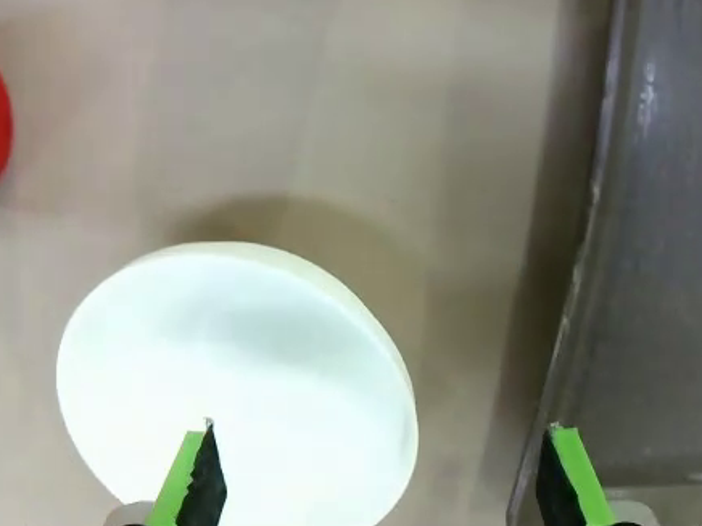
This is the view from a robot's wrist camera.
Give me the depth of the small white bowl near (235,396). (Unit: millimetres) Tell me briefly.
It's roughly 161 millimetres from the lens.
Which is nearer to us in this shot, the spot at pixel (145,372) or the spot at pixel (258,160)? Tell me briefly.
The spot at pixel (145,372) is in front.
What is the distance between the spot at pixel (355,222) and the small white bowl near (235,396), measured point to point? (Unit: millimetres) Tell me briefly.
That's roughly 68 millimetres.
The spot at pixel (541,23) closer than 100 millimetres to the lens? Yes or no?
No
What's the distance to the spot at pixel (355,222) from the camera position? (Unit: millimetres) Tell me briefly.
It's 190 millimetres away.
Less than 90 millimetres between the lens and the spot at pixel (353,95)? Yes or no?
No
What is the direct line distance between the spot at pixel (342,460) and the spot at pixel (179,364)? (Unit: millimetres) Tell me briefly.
I'd say 55 millimetres.
